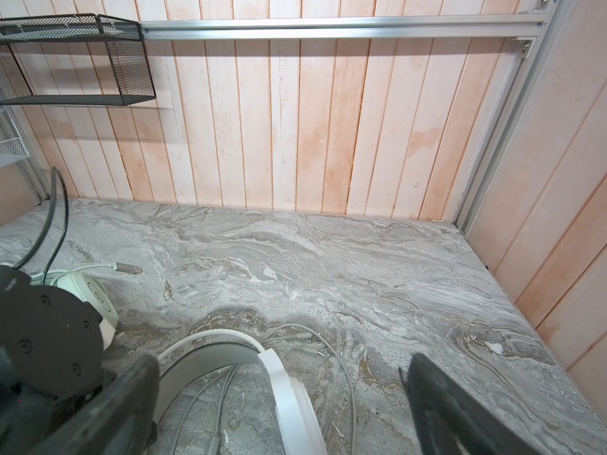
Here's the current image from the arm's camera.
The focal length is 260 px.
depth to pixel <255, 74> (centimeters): 55.6
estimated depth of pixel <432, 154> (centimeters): 62.1
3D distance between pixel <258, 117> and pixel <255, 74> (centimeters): 8.5
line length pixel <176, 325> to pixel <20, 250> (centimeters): 44.6
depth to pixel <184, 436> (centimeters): 27.7
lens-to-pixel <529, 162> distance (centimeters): 51.3
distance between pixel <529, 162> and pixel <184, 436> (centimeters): 68.3
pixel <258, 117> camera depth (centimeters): 60.0
